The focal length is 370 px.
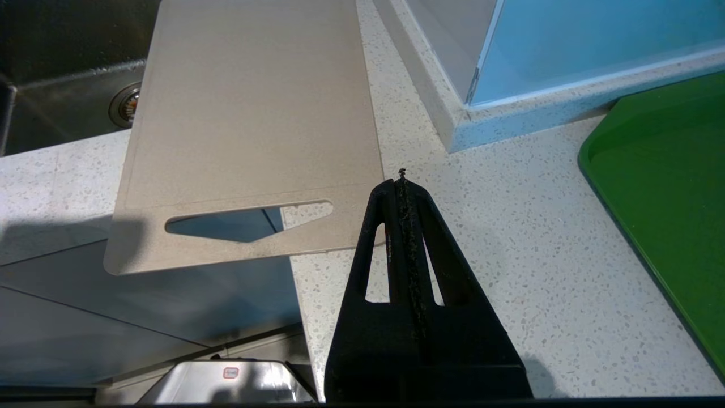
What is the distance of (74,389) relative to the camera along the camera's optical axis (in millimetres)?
818

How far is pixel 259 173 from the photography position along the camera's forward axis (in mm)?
317

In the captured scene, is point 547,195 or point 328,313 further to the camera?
point 547,195

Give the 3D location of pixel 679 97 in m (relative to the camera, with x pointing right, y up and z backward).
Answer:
(0.302, 0.102, -0.344)

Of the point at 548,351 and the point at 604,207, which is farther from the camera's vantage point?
the point at 604,207

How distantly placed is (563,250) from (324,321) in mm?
201

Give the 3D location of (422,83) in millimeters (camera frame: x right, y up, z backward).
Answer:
(58, 119, -359)

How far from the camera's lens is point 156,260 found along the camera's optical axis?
295mm

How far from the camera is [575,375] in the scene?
0.253 metres

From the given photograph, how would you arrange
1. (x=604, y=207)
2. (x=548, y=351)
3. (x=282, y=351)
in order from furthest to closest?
(x=282, y=351), (x=604, y=207), (x=548, y=351)

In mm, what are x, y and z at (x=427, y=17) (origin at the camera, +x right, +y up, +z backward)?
(63, 182, -354)

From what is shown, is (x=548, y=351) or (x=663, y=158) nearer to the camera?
(x=548, y=351)

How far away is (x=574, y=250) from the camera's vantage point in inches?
11.70

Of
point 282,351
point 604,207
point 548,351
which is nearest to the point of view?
point 548,351

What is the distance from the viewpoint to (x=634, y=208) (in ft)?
1.042

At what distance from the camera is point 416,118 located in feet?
1.181

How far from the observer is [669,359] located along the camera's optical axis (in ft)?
0.848

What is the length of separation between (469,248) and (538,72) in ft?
0.518

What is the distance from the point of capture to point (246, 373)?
2.690 feet

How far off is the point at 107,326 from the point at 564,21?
679 millimetres

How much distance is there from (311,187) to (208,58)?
192 mm

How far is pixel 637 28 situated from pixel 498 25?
5.16 inches

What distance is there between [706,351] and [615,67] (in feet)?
0.780
